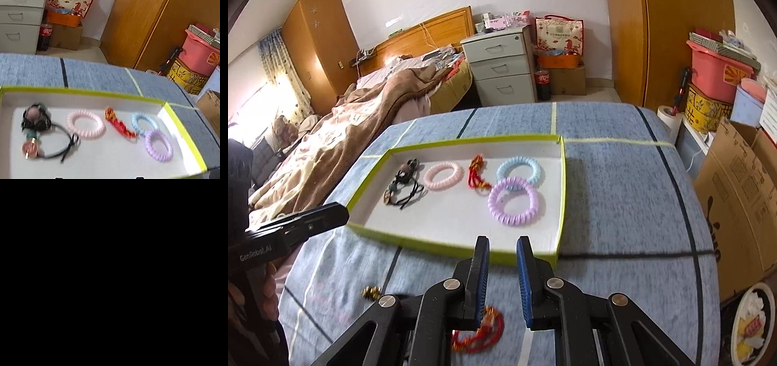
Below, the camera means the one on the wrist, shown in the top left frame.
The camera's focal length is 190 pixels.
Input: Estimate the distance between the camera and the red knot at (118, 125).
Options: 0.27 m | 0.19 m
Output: 0.27 m
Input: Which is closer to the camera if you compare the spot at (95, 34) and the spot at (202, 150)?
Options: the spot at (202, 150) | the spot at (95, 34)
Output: the spot at (202, 150)
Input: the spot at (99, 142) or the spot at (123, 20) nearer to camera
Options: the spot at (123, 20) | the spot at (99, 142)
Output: the spot at (99, 142)
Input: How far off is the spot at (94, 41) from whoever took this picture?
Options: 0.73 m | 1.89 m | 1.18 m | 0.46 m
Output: 1.89 m
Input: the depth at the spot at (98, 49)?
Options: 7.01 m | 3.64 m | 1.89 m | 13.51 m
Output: 1.89 m
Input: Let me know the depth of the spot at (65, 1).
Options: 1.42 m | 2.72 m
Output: 1.42 m
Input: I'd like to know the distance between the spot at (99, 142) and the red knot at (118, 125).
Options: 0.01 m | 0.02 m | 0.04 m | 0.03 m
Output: 0.04 m
